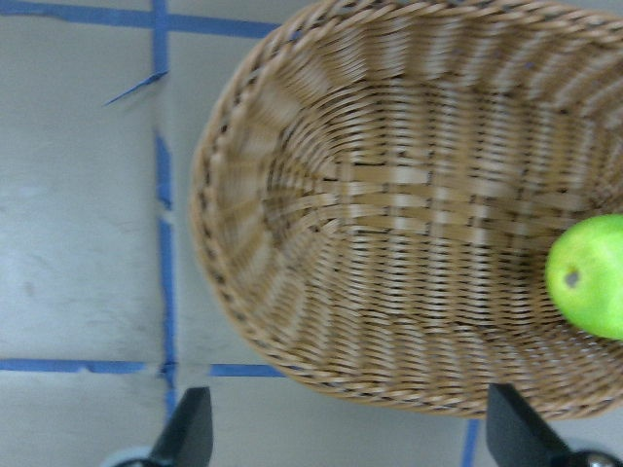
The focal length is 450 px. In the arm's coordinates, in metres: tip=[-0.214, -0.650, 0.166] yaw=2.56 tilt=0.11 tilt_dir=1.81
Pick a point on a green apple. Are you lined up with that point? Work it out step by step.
Green apple: at (585, 260)
Where the gripper would land: (313, 280)
Gap right in the image ≈ 0.160 m
Gap up in the image ≈ 0.021 m
Image right, in the arm's axes = (cos(yaw), sin(yaw)) = (cos(2.56), sin(2.56)) = (-0.836, 0.549)
Image up, in the arm's axes = (-sin(yaw), cos(yaw)) = (-0.549, -0.836)
Move = gap right · image right + gap up · image up = 0.160 · (-0.836, 0.549) + 0.021 · (-0.549, -0.836) = (-0.145, 0.070) m
New position = tip + move = (-0.214, -0.650) + (-0.145, 0.070) = (-0.359, -0.580) m
Length of the move = √((-0.145)² + 0.070²) = 0.161 m
Lined up (within 0.02 m)? 0.161 ≥ 0.02, so no
